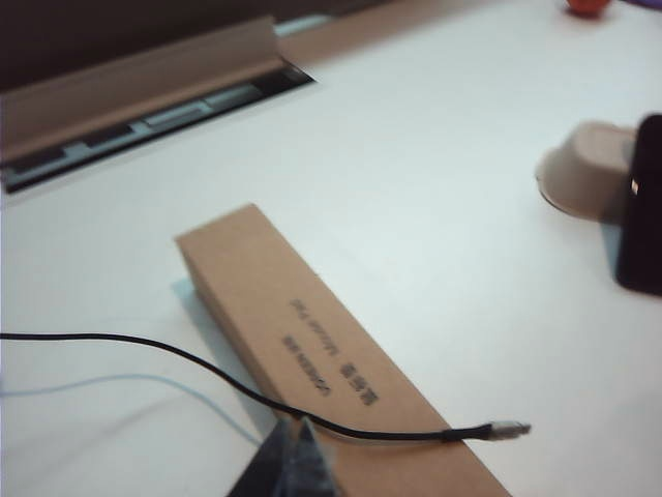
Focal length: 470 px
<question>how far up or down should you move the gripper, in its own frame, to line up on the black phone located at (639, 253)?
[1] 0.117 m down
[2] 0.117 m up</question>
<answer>1</answer>
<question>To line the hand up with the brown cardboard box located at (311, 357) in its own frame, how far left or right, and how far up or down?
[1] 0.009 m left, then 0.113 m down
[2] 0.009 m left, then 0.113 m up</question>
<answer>1</answer>
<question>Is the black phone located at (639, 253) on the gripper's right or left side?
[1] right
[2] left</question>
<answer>1</answer>
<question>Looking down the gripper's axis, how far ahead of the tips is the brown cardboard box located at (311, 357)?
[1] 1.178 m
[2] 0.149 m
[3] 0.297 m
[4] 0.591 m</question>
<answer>2</answer>
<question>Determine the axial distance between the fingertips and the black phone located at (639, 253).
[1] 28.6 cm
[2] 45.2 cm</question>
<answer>1</answer>
